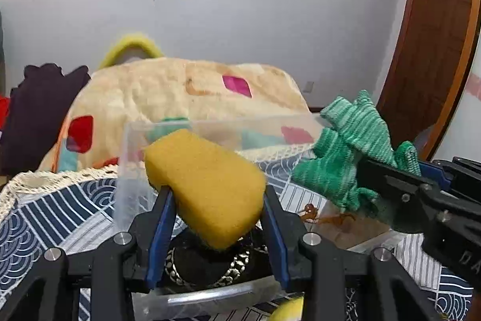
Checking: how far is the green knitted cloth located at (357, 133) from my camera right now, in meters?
approx. 0.129 m

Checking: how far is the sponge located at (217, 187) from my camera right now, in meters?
approx. 0.106 m

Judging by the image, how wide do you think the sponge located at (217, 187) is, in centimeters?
approx. 3.9 cm

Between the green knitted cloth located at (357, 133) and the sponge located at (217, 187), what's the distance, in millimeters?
approx. 90 mm

